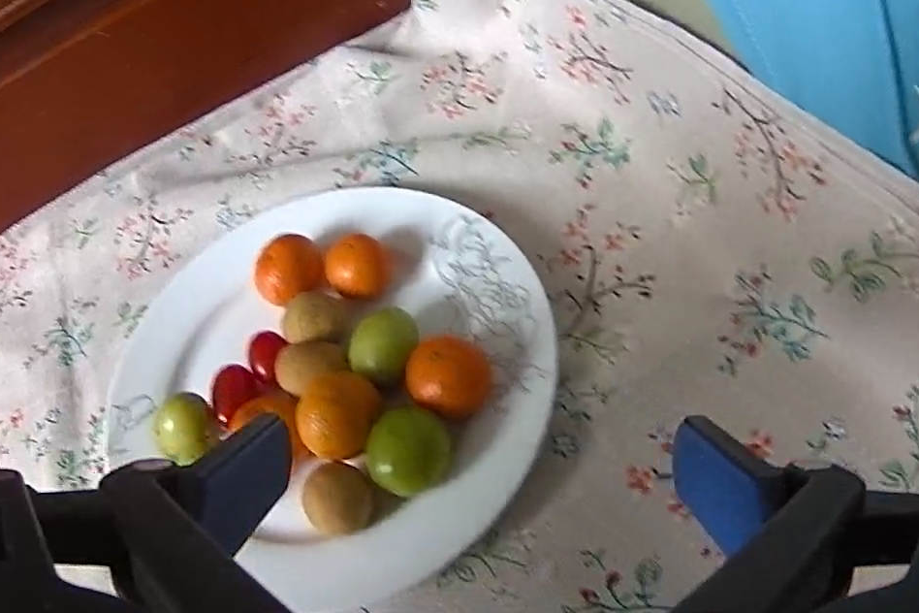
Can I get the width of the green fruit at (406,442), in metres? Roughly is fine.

Approximately 0.03 metres.

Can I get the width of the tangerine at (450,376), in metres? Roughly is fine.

Approximately 0.03 metres.

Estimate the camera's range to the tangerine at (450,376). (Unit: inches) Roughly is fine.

10 inches from the camera.

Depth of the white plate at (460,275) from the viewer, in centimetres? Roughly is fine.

I'd estimate 31 centimetres.

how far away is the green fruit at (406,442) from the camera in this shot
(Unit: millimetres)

I'd say 243 millimetres.

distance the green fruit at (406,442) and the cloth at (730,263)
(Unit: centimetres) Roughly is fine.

About 15 centimetres apart.

